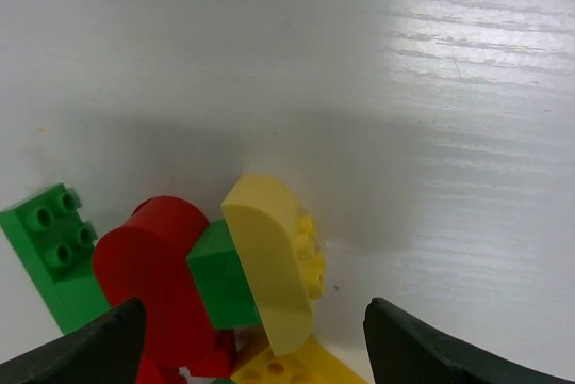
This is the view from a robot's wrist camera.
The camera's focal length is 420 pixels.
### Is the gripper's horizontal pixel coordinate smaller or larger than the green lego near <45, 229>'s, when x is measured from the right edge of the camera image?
Smaller.

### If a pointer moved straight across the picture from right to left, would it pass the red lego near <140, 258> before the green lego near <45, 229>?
Yes.

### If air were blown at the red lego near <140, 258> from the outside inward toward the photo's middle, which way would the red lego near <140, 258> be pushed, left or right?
Right.

